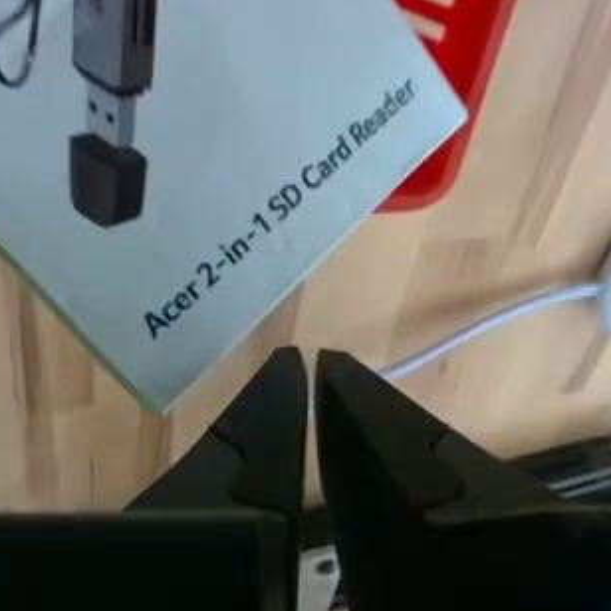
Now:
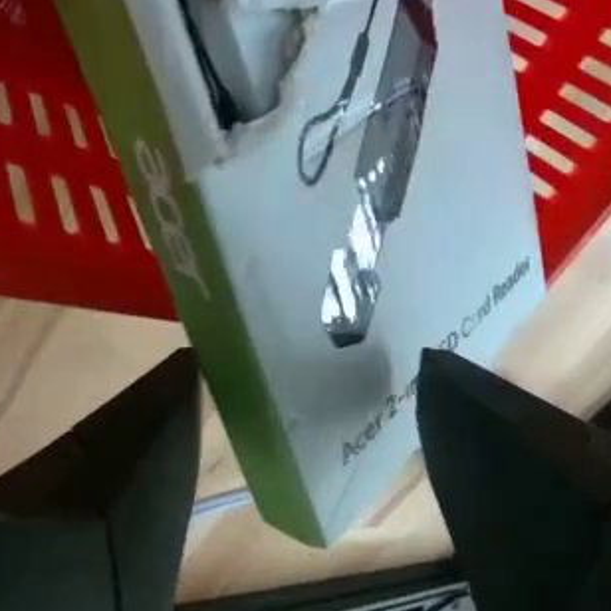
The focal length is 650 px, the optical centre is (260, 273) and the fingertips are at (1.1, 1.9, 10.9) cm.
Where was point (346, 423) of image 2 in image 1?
[148, 298]
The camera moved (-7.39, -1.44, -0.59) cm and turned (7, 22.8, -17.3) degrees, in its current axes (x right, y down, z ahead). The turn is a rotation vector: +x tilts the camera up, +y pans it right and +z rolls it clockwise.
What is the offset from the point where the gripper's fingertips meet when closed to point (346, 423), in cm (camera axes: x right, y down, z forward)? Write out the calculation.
Match in image 1: (148, 298)
Lens distortion: small
With the camera's turn undone = (148, 298) rotated by (-7, -22.8, 17.3) degrees = (-170, 304)
Disparity in x = -170 - 346 = -516 px
Pixels from centre = -170 - 260 = -430 px
Depth = (focal length × move right - pixels from centre × move ahead) / disparity = (650 × (-7.39) - (-430) × (-0.59)) / (-516) = (-4803.5 - 253.7) / (-516) = -5057.2 / (-516) = 9.8 cm
Right of the camera = (x - centre x) × depth / focal length = (346 - 260) × 9.8 / 650 = 1.3 cm
Down from the camera = (y - centre y) × depth / focal length = (423 - 273) × 9.8 / 650 = 2.3 cm
Offset = (right, down, depth) - fingertips = (1.3, 2.3, 9.8) - (1.1, 1.9, 10.9) = (0.2, 0.4, -1.1) cm
Would the fingertips close on that exact spot? yes
